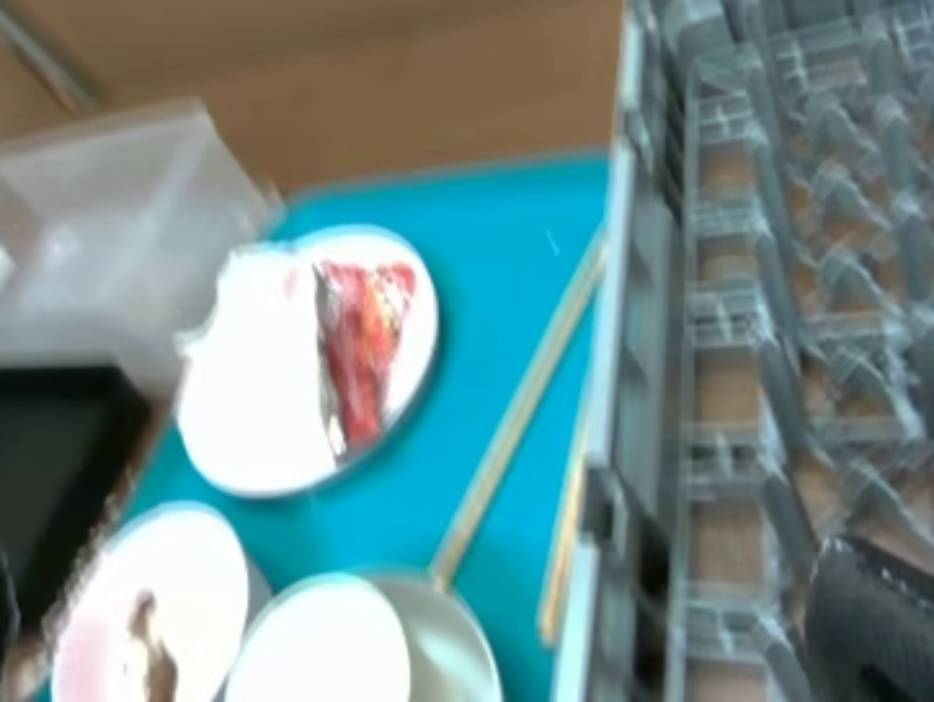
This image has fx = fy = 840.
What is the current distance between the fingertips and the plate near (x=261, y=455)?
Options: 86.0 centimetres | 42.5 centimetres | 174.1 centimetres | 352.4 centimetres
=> 42.5 centimetres
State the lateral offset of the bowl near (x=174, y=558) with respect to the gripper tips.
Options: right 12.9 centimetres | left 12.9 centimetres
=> left 12.9 centimetres
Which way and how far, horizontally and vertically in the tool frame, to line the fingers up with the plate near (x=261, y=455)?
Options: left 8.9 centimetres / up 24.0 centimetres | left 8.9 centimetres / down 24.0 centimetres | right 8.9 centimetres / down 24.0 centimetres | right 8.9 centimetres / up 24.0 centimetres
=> left 8.9 centimetres / down 24.0 centimetres
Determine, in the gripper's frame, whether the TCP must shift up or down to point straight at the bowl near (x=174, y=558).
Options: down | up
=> down
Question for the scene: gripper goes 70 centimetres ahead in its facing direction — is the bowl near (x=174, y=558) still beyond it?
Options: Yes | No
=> No
